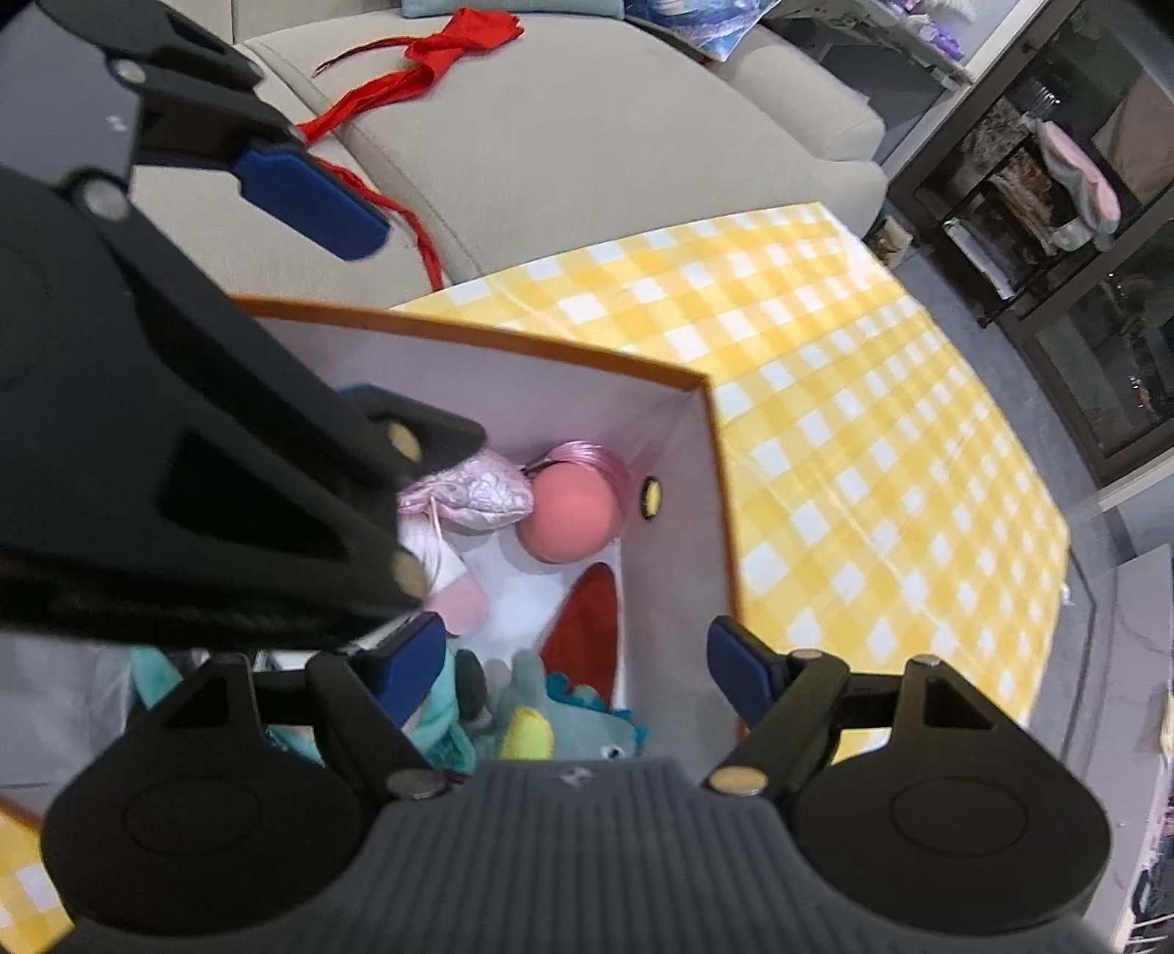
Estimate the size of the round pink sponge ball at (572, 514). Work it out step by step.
Physical span ≈ 5.1 cm
Endpoints: (555, 563), (589, 467)
Span in pixels = √((589 - 555)² + (563 - 467)²) = 102 px
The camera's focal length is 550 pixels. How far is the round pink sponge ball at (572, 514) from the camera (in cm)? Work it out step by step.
Depth = focal length × physical span / span in pixels = 550 × 5.1 / 102 = 27.5 cm
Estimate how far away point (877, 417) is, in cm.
43.9
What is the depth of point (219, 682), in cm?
7.8
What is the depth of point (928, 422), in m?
0.471
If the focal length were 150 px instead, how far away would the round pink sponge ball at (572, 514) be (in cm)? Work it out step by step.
Depth = focal length × physical span / span in pixels = 150 × 5.1 / 102 = 7.5 cm
